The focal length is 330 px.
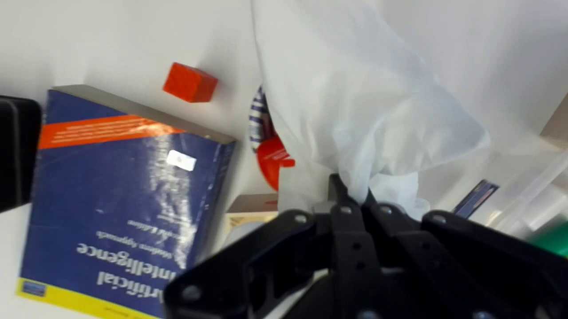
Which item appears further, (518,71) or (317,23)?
(518,71)

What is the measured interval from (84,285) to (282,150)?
26.6cm

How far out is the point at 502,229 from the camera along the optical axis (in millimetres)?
354

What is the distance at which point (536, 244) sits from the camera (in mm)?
355

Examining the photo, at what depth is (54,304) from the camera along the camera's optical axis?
357 mm

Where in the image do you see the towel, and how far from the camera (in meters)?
[345, 88], 0.159 meters

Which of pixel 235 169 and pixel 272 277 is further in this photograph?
pixel 235 169

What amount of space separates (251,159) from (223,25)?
14.5cm

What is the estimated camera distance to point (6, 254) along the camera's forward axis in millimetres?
392

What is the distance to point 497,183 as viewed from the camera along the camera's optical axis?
34.4 cm

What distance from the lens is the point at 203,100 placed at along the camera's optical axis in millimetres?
332

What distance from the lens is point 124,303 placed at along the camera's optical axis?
35.5cm

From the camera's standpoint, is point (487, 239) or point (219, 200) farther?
point (219, 200)

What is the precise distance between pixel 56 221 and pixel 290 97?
313 millimetres

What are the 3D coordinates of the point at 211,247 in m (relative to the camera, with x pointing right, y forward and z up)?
(-0.089, 0.385, -0.103)

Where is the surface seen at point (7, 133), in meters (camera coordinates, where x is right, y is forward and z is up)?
(-0.276, 0.323, 0.027)

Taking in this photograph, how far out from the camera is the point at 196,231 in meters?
0.340
